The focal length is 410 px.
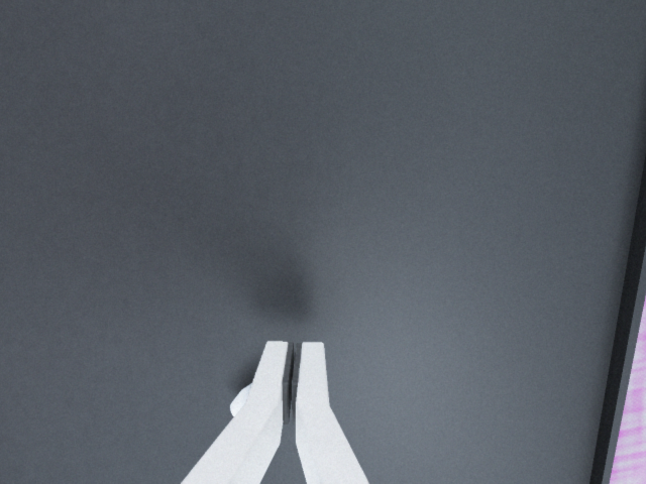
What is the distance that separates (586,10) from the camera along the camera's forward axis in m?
0.123

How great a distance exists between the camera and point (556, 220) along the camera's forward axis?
5.77 inches

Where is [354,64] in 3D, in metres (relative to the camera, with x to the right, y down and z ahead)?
(0.010, -0.055, 0.128)

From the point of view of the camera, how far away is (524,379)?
171 millimetres

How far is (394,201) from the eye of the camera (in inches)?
5.65

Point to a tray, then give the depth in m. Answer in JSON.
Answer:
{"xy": [277, 213], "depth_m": 0.145}

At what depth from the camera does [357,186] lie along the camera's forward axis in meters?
0.142

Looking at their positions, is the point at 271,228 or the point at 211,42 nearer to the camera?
the point at 211,42

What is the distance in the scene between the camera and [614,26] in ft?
0.410

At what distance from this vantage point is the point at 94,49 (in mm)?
126

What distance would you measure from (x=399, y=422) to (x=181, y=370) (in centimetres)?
9.5

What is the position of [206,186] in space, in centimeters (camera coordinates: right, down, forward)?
(-4.0, -1.9, 14.1)

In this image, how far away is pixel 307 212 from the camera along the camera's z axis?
14.5cm

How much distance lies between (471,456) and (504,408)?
2.9cm

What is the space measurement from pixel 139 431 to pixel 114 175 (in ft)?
0.367

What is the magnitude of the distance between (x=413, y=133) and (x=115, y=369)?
0.483 feet
